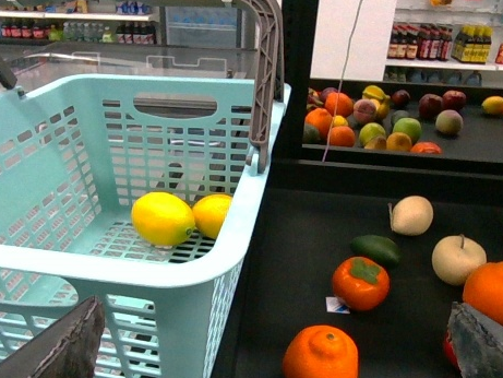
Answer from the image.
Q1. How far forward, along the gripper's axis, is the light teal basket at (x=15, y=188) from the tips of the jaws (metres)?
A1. 0.318 metres.

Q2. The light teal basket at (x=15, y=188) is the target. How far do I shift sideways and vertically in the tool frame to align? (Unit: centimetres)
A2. 23.2 centimetres left, 11.9 centimetres down.

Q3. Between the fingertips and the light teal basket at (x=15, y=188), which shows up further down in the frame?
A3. The fingertips.

